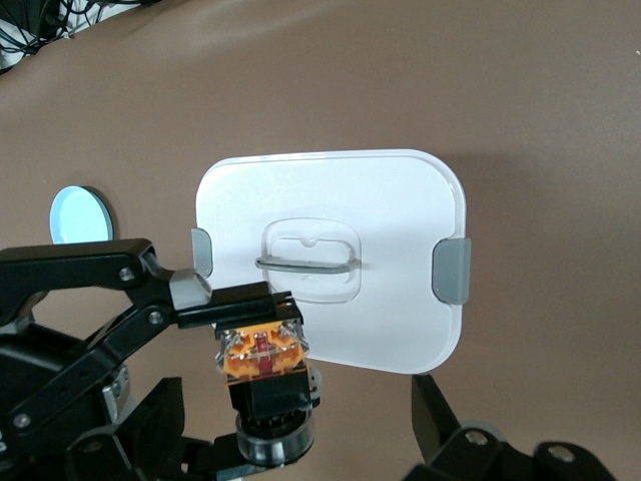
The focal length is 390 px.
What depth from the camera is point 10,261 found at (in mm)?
239

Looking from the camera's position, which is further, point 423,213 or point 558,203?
point 558,203

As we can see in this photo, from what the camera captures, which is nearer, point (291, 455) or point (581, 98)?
point (291, 455)

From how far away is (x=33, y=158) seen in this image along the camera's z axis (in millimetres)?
878

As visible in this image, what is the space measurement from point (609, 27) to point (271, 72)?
0.433m

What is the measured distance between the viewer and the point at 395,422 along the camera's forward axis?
0.596 metres

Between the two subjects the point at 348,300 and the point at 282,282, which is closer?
the point at 348,300

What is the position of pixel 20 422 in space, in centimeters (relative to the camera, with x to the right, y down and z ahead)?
(-18.8, 11.2, 23.9)

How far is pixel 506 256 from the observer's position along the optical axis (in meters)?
0.500

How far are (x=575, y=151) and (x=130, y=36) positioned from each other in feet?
2.463

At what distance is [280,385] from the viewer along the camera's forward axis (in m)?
0.247

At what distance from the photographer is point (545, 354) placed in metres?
0.496

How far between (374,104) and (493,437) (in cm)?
50.3

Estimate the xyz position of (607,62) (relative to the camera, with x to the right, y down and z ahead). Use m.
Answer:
(0.318, -0.201, 0.429)

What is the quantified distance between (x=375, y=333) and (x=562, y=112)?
340 millimetres

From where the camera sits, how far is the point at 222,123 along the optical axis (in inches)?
25.61

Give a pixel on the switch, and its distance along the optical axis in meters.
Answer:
(262, 353), 0.247 meters

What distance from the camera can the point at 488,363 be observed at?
52.7cm
